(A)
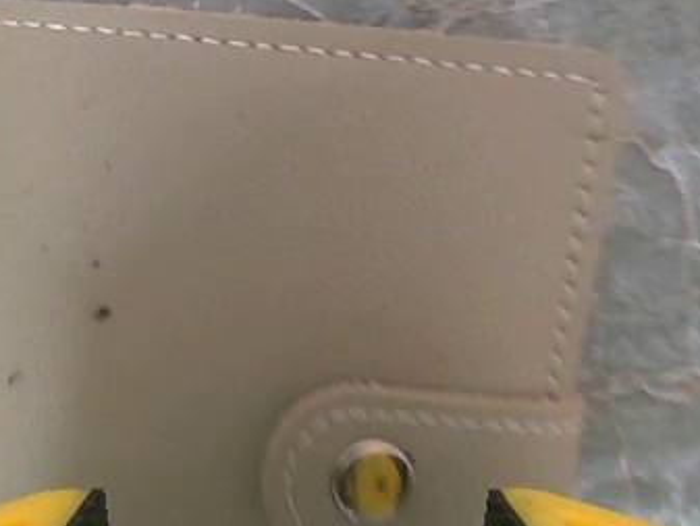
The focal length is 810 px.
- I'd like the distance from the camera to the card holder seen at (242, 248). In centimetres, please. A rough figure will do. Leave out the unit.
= 10
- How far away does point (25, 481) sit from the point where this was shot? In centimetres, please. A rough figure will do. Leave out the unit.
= 10
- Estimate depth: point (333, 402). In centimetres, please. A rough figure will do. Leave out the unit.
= 10
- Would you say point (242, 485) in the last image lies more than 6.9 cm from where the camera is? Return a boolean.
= True
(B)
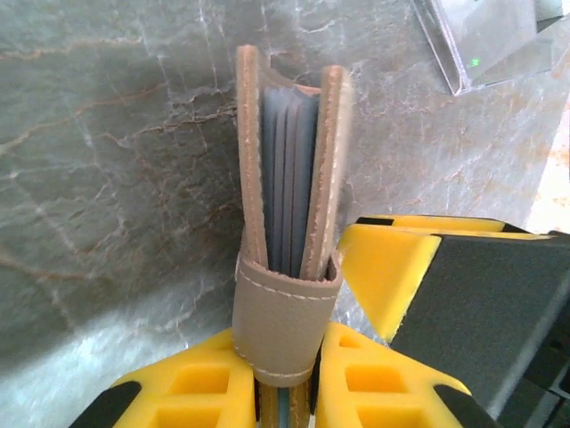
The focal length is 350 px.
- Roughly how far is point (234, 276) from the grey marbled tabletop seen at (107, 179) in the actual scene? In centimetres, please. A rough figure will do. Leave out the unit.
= 6
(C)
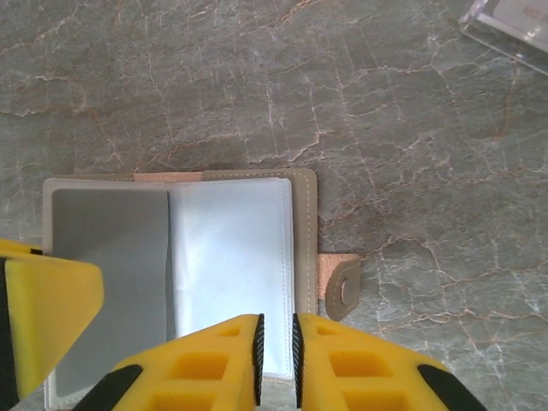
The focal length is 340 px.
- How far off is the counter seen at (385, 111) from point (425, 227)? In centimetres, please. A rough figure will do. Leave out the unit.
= 6
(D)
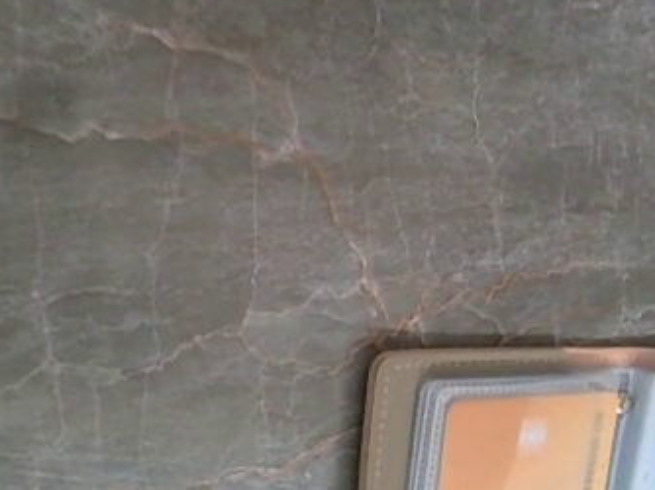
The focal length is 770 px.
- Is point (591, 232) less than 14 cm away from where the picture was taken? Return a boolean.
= False
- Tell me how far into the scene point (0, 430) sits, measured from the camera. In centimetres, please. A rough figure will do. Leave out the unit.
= 15
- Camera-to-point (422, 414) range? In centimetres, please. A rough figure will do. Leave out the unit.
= 18
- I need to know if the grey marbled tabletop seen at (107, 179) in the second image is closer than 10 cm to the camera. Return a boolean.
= True
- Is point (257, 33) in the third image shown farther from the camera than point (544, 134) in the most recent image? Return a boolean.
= False
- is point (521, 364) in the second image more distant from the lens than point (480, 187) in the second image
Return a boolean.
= False
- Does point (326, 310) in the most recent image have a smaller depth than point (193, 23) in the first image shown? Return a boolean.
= False
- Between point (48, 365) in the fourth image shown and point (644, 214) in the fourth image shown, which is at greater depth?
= point (644, 214) in the fourth image shown
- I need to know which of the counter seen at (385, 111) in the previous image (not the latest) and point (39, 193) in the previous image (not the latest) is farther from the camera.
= point (39, 193) in the previous image (not the latest)
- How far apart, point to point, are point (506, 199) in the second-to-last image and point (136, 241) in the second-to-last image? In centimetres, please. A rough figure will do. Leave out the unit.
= 17
